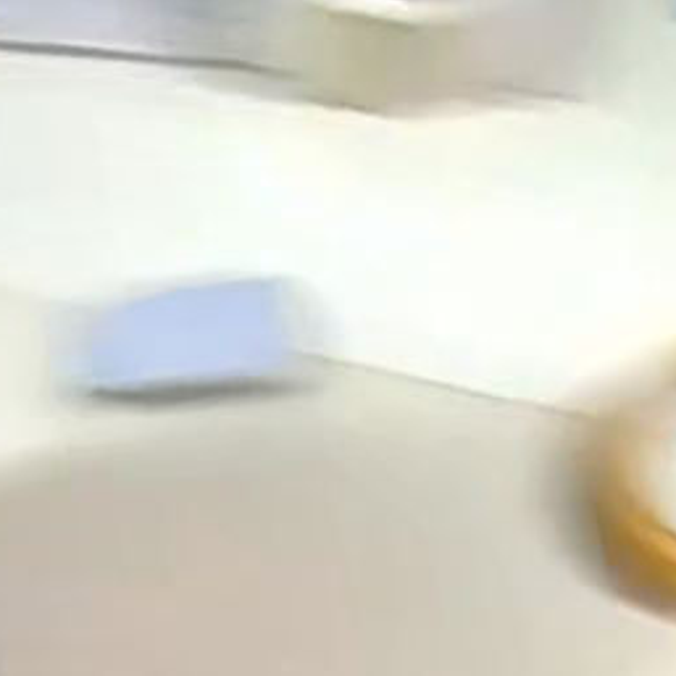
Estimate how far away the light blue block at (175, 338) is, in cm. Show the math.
Opposite edges: (68, 353), (309, 329)
Physical size ≈ 8.1 cm
Size in pixels = √((309 − 68)² + (353 − 329)²) = 242 px
Focal length ≈ 1750 px
Depth = focal length × physical size ÷ size in pixels = 1750 × 8.1 ÷ 242 = 58.6 cm
